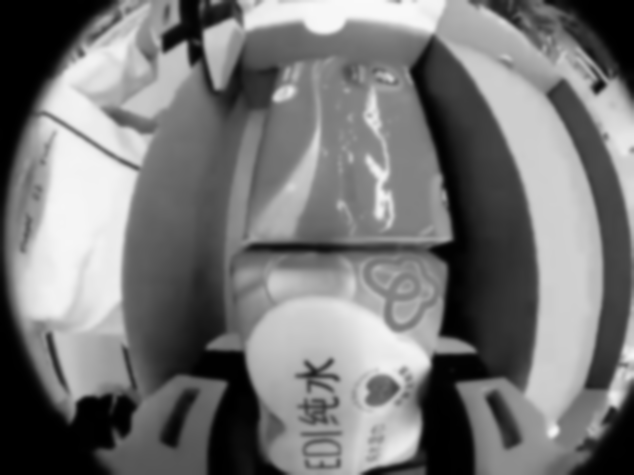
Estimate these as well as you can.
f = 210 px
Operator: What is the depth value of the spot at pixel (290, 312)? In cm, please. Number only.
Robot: 6.8
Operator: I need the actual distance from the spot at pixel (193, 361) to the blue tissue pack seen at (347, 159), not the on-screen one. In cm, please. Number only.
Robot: 14.2
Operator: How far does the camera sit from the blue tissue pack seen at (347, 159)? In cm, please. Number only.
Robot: 9.1
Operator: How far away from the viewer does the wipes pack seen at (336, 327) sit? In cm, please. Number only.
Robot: 6.7
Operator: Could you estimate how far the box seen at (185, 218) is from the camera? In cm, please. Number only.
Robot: 9.3
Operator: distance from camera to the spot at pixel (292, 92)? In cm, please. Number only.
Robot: 9.8
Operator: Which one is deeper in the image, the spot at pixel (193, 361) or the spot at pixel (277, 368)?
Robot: spot at pixel (193, 361)
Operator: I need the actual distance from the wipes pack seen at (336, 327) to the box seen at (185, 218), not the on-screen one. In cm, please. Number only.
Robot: 9.7
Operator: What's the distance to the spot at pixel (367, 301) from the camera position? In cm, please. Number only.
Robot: 7.3
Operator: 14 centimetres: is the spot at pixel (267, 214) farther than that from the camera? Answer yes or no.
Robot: No.
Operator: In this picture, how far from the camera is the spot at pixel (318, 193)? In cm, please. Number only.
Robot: 8.9
